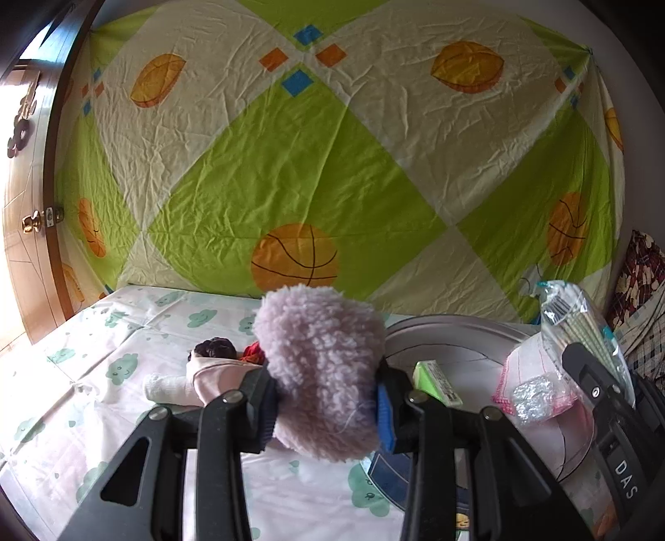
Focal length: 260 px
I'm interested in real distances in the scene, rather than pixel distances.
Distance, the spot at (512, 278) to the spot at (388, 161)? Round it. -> 33 cm.
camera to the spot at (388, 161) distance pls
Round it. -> 33 cm.
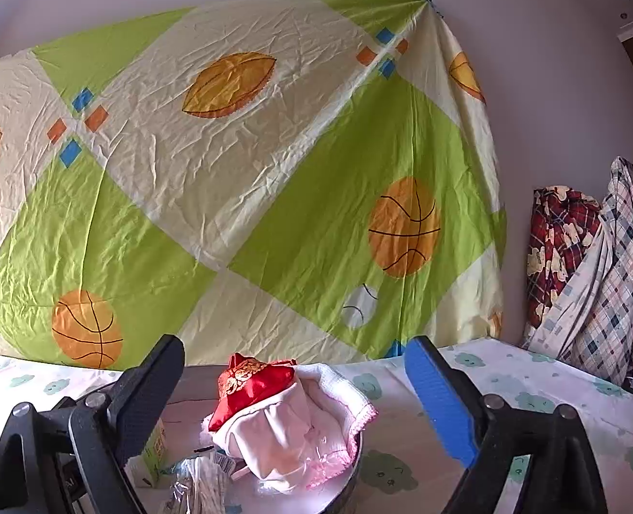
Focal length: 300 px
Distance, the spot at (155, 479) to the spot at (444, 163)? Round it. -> 60 cm.
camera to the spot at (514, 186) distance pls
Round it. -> 54 cm.
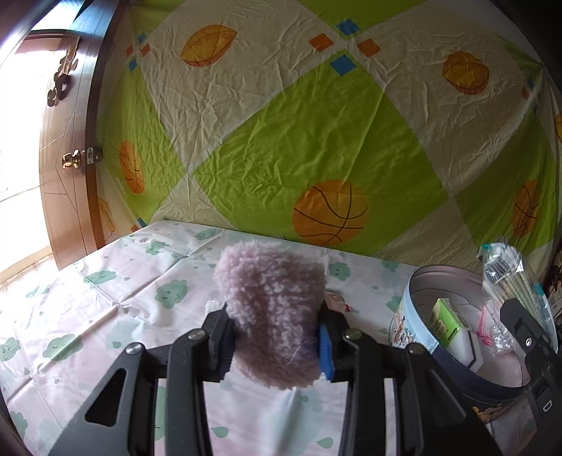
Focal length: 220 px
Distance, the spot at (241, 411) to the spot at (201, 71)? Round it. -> 57 cm.
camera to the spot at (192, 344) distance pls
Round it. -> 7 cm.
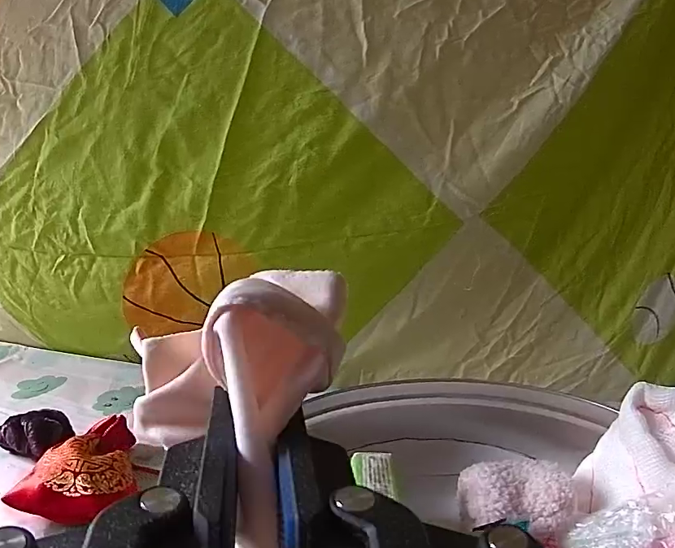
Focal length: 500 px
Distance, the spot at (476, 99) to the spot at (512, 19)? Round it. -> 8 cm.
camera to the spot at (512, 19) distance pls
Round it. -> 38 cm.
